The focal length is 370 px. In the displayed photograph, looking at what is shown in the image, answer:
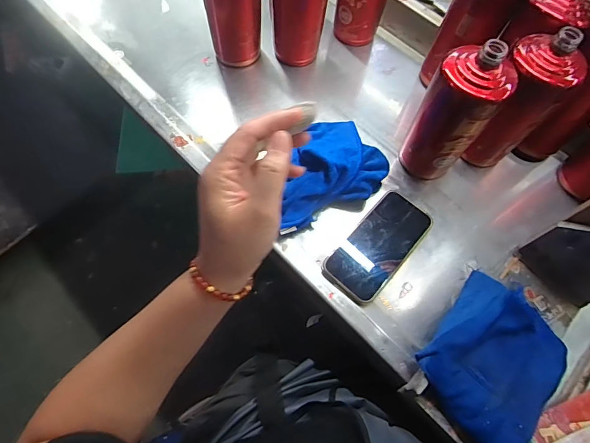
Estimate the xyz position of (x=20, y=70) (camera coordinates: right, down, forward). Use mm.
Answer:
(-1008, -553, 1360)

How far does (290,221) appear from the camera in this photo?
481 millimetres

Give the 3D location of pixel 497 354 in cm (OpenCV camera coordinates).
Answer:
(22.2, 14.5, 40.6)

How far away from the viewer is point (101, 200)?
4.137ft

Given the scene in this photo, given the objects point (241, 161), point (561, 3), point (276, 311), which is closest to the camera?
point (241, 161)

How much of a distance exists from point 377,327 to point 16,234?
1.134 meters

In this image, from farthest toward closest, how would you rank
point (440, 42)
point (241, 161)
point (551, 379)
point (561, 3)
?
point (440, 42) → point (561, 3) → point (551, 379) → point (241, 161)

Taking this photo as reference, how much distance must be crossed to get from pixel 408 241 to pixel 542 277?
0.174m

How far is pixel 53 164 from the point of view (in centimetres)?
124.0

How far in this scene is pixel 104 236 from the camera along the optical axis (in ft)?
4.107

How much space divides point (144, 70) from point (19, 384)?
95.5cm

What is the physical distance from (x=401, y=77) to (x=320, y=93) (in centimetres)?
15.1

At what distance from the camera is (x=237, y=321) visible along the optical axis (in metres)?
1.110

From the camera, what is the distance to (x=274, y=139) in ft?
0.887

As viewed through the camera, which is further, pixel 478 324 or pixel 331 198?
pixel 331 198

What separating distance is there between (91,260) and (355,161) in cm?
107.6

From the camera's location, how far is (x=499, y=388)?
0.390 meters

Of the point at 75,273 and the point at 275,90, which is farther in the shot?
the point at 75,273

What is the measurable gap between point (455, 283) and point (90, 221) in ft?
3.889

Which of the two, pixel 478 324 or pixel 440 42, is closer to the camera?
pixel 478 324

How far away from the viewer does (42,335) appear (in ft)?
3.586

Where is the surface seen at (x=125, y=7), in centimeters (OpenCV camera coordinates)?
(-52.2, -66.1, 114.4)

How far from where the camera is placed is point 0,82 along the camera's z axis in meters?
1.398
